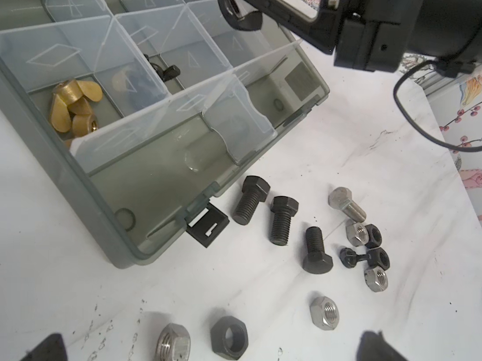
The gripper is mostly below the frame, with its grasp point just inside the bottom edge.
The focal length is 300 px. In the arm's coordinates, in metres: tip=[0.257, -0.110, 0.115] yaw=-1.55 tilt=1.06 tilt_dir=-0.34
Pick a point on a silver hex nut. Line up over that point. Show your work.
Silver hex nut: at (173, 349)
Going straight down, the gripper lands at: (113, 352)
Error right in the picture ≈ 0.028 m
Error up in the picture ≈ 0.001 m
Picture right, in the arm's axes = (cos(yaw), sin(yaw)) = (cos(-1.55), sin(-1.55)) = (0.021, -1.000)
Picture up, in the arm's axes = (-sin(yaw), cos(yaw)) = (1.000, 0.021)
Move = error right · picture right + error up · picture up = 0.028 · (0.021, -1.000) + 0.001 · (1.000, 0.021) = (0.002, -0.028) m
Target = tip + move = (0.257, -0.110) + (0.002, -0.028) = (0.259, -0.138) m
Distance to move = √(0.002² + (-0.028)²) = 0.028 m
Lined up before the move (within 0.02 m)? 0.028 ≥ 0.02, so no
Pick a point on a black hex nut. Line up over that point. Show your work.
Black hex nut: at (229, 338)
Going straight down, the gripper lands at: (113, 352)
Error right in the picture ≈ 0.077 m
Error up in the picture ≈ 0.007 m
Picture right, in the arm's axes = (cos(yaw), sin(yaw)) = (cos(-1.55), sin(-1.55)) = (0.021, -1.000)
Picture up, in the arm's axes = (-sin(yaw), cos(yaw)) = (1.000, 0.021)
Move = error right · picture right + error up · picture up = 0.077 · (0.021, -1.000) + 0.007 · (1.000, 0.021) = (0.009, -0.077) m
Target = tip + move = (0.257, -0.110) + (0.009, -0.077) = (0.266, -0.187) m
Distance to move = √(0.009² + (-0.077)²) = 0.078 m
Lined up before the move (within 0.02 m)? 0.078 ≥ 0.02, so no
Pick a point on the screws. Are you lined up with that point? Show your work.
Screws: at (280, 220)
Going straight down, the gripper lands at: (113, 352)
Error right in the picture ≈ 0.133 m
Error up in the picture ≈ 0.099 m
Picture right, in the arm's axes = (cos(yaw), sin(yaw)) = (cos(-1.55), sin(-1.55)) = (0.021, -1.000)
Picture up, in the arm's axes = (-sin(yaw), cos(yaw)) = (1.000, 0.021)
Move = error right · picture right + error up · picture up = 0.133 · (0.021, -1.000) + 0.099 · (1.000, 0.021) = (0.102, -0.131) m
Target = tip + move = (0.257, -0.110) + (0.102, -0.131) = (0.359, -0.241) m
Distance to move = √(0.102² + (-0.131)²) = 0.166 m
Lined up (within 0.02 m)? 0.166 ≥ 0.02, so no
